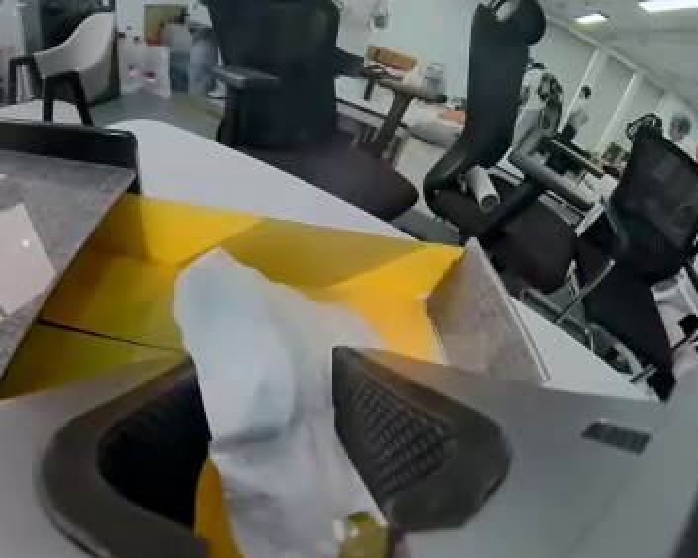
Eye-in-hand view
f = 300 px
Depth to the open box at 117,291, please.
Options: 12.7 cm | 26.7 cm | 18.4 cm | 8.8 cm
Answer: 12.7 cm
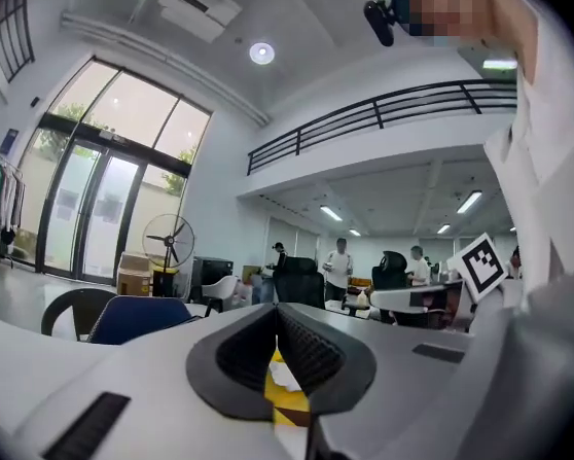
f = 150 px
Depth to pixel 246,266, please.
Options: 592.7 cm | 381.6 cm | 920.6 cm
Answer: 381.6 cm
